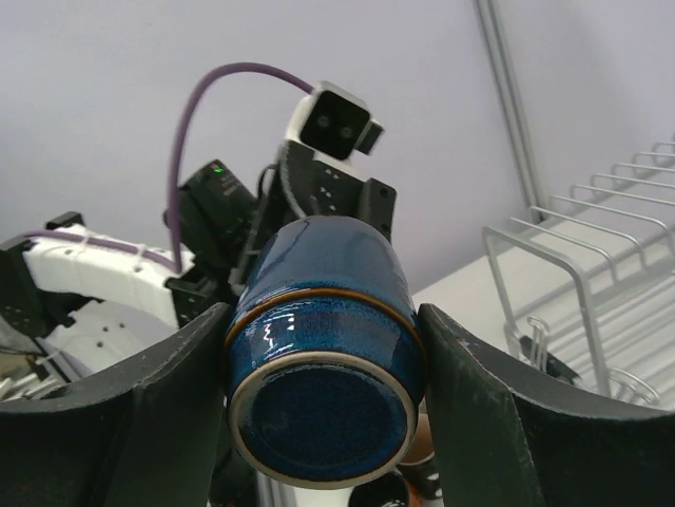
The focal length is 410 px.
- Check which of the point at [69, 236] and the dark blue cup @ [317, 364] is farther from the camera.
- the point at [69, 236]
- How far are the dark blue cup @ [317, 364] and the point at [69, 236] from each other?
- approx. 0.421 meters
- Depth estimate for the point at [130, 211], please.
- approx. 0.724 meters
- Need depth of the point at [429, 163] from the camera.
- approx. 0.846 meters
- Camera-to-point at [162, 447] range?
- approx. 0.083 meters
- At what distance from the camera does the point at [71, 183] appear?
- approx. 0.686 meters
